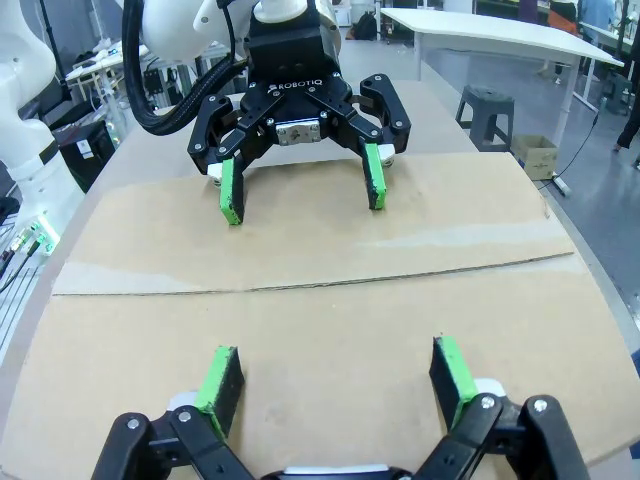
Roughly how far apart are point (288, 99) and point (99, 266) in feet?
0.56

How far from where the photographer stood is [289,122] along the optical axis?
9.51 inches

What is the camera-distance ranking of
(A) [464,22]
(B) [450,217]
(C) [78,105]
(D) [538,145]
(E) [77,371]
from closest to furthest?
(E) [77,371] < (B) [450,217] < (A) [464,22] < (D) [538,145] < (C) [78,105]

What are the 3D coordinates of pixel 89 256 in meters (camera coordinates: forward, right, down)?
(0.201, -0.149, 0.006)

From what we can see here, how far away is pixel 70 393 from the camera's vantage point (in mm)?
135

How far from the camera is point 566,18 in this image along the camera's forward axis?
2696 mm

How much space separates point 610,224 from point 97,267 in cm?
220.8

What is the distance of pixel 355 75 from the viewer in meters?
3.07

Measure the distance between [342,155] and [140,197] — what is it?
0.30 m

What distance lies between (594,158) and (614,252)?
3.278 feet

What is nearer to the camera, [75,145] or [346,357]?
[346,357]

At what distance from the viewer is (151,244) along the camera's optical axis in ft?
0.67

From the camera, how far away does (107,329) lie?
0.532 feet

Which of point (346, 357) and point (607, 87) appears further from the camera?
point (607, 87)

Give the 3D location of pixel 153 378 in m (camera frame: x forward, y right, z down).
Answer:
(0.142, -0.074, 0.058)

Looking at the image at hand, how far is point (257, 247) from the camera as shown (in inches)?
7.89

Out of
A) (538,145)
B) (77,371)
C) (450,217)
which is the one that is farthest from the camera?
(538,145)

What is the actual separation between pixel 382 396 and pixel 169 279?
123 millimetres

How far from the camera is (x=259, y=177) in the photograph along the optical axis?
26.4 centimetres

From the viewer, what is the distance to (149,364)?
0.15 m

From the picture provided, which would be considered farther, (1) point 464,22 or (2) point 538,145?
(2) point 538,145

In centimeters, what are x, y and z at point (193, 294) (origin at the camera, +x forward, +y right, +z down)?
(17.5, -6.5, 2.4)

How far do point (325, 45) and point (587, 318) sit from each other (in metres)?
0.23
